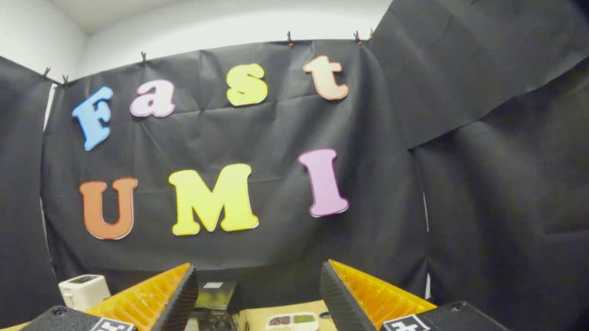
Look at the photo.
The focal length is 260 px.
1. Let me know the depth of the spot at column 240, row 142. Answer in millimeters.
1050 millimeters from the camera.
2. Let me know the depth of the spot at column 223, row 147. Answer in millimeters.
1033 millimeters from the camera.
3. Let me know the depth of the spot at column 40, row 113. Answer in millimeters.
777 millimeters from the camera.
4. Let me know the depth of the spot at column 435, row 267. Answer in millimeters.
867 millimeters from the camera.
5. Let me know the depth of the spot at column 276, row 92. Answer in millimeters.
1139 millimeters from the camera.
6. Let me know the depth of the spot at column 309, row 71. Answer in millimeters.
1178 millimeters from the camera.
